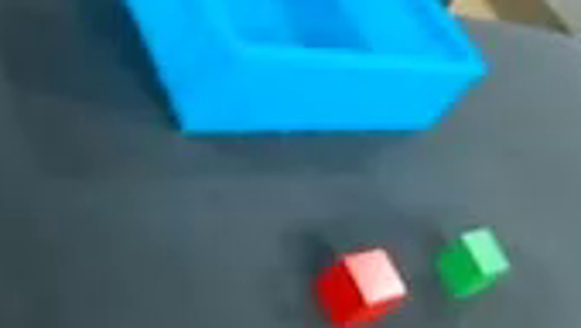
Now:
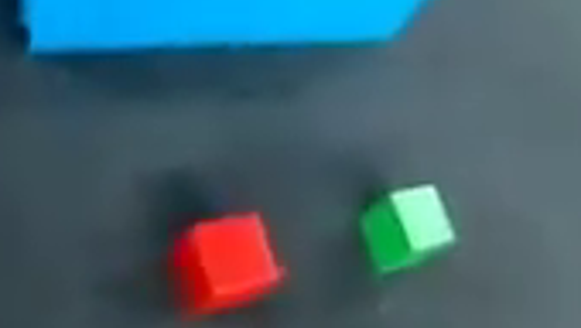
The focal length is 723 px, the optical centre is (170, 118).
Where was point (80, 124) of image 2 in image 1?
[225, 184]
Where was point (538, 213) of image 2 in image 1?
[548, 256]
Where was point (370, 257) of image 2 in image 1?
[441, 286]
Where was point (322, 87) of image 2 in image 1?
[384, 160]
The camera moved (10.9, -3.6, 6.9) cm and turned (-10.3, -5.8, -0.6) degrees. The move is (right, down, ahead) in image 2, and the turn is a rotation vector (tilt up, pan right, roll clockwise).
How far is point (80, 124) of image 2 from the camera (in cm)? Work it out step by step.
Match in image 1: (225, 184)
Lens distortion: small
Corrected for the turn = (225, 184) rotated by (10.3, 5.8, 0.6) degrees = (300, 55)
Disparity in x = 300 - 80 = 220 px
Pixels from centre = 300 - 170 = 130 px
Depth = (focal length × move right - pixels from centre × move ahead) / disparity = (723 × 10.9 - 130 × 6.9) / 220 = (7880.7 - 897) / 220 = 6983.7 / 220 = 31.7 cm
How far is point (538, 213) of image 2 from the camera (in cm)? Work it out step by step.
Match in image 1: (548, 256)
Lens distortion: too large to triangulate
Depth by eye ≈ 39.8 cm
